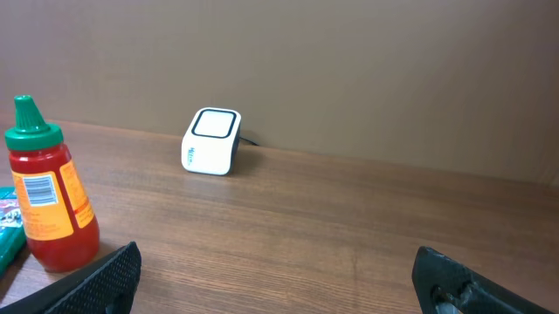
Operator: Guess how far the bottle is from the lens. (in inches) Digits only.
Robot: 10.7
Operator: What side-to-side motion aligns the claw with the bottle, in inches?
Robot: 8.3 to the left
